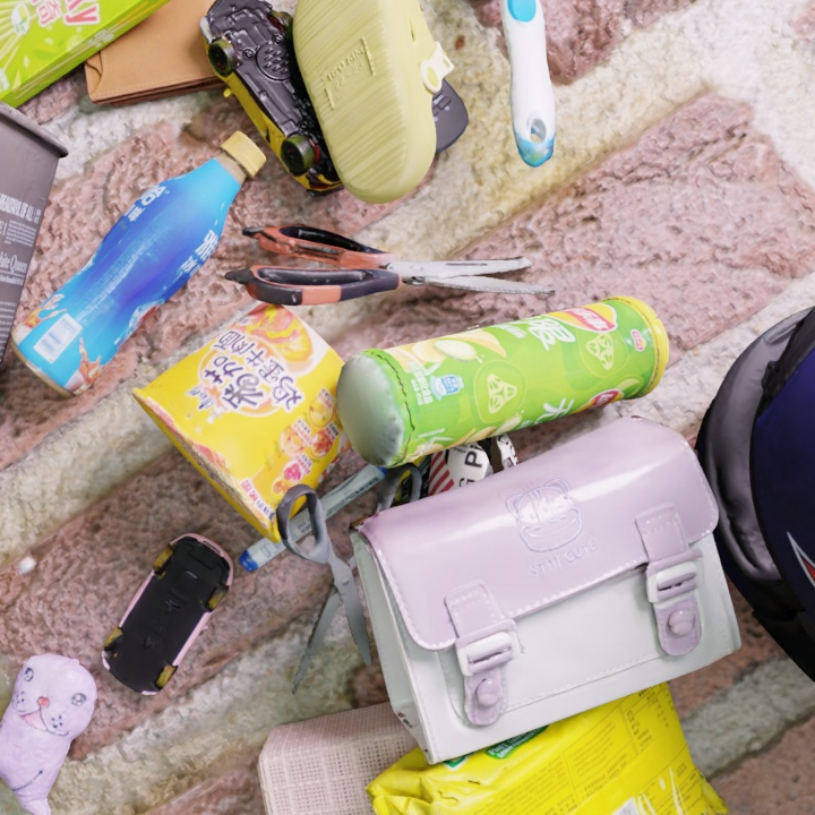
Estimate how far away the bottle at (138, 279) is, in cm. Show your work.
Opposite edges: (255, 143), (35, 375)
True span ≈ 22.4 cm
Span in pixels = √((255 - 35)² + (375 - 143)²) = 320 px
Focal length ≈ 1040 px
Depth = focal length · true span / span in pixels = 1040 · 22.4 / 320 = 72.8 cm
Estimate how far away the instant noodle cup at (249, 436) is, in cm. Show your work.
Opposite edges: (132, 391), (279, 538)
True span ≈ 13.7 cm
Span in pixels = √((279 - 132)² + (538 - 391)²) = 208 px
Depth = focal length · true span / span in pixels = 1040 · 13.7 / 208 = 68.5 cm
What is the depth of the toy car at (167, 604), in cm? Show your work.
Opposite edges: (213, 543), (120, 683)
True span ≈ 11.8 cm
Span in pixels = √((213 - 120)² + (683 - 543)²) = 168 px
Depth = focal length · true span / span in pixels = 1040 · 11.8 / 168 = 73.0 cm
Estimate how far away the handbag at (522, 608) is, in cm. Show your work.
Opposite edges: (376, 648), (717, 522)
True span ≈ 21.3 cm
Span in pixels = √((717 - 376)² + (648 - 522)²) = 364 px
Depth = focal length · true span / span in pixels = 1040 · 21.3 / 364 = 60.9 cm
